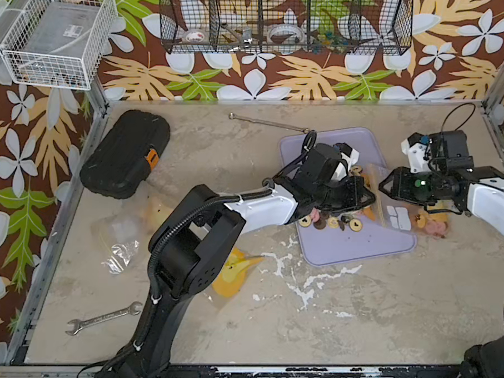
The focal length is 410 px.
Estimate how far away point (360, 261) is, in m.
0.92
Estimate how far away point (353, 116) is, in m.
1.21
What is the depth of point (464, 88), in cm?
124.1
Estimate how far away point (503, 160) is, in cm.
113.1
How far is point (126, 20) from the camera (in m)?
1.05
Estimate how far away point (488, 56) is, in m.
1.15
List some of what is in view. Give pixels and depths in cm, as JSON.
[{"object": "ziploc bag with yellow cookies", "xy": [113, 233], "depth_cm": 92.6}, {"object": "black wire basket", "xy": [344, 9], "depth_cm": 98.8}, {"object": "black hard case", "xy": [130, 149], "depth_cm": 103.8}, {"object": "white wire basket", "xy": [54, 33], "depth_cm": 87.0}, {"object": "small metal wrench", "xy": [79, 323], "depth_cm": 82.7}]
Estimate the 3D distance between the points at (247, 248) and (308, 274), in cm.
15.1
